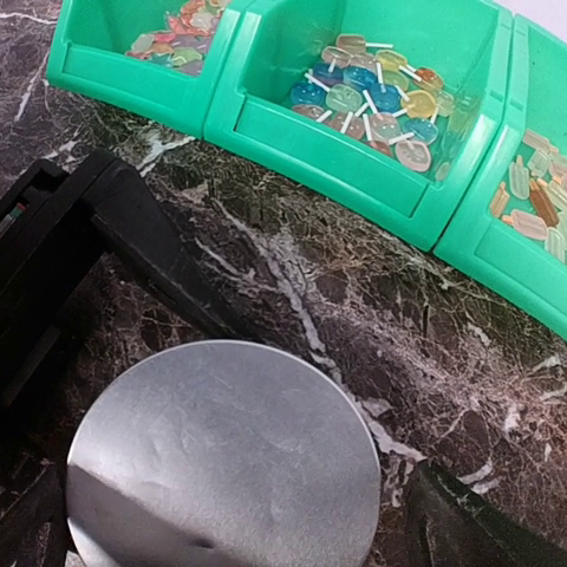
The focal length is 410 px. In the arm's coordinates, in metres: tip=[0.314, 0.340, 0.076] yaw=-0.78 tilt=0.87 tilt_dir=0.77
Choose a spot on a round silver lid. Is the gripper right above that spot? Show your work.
Round silver lid: pixel (221, 455)
Going straight down, the gripper lands at: (237, 489)
Gap right in the image ≈ -0.003 m
Gap up in the image ≈ 0.009 m
Image right, in the arm's axes = (cos(yaw), sin(yaw)) = (cos(-0.78), sin(-0.78)) = (0.711, -0.703)
Image up, in the arm's axes = (-sin(yaw), cos(yaw)) = (0.703, 0.711)
Move = gap right × image right + gap up × image up = -0.003 × (0.711, -0.703) + 0.009 × (0.703, 0.711) = (0.004, 0.009) m
Goal = tip + move = (0.314, 0.340) + (0.004, 0.009) = (0.318, 0.349) m
Length of the move = √(0.004² + 0.009²) = 0.010 m
Lined up (within 0.02 m)? 0.010 < 0.02, so yes
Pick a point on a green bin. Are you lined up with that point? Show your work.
Green bin: pixel (461, 38)
Going straight down, the gripper lands at: (237, 489)
Gap right in the image ≈ 0.154 m
Gap up in the image ≈ 0.248 m
Image right, in the arm's axes = (cos(yaw), sin(yaw)) = (cos(-0.78), sin(-0.78)) = (0.711, -0.703)
Image up, in the arm's axes = (-sin(yaw), cos(yaw)) = (0.703, 0.711)
Move = gap right × image right + gap up × image up = 0.154 × (0.711, -0.703) + 0.248 × (0.703, 0.711) = (0.284, 0.068) m
Goal = tip + move = (0.314, 0.340) + (0.284, 0.068) = (0.598, 0.408) m
Length of the move = √(0.284² + 0.068²) = 0.292 m
Lined up (within 0.02 m)? 0.292 ≥ 0.02, so no
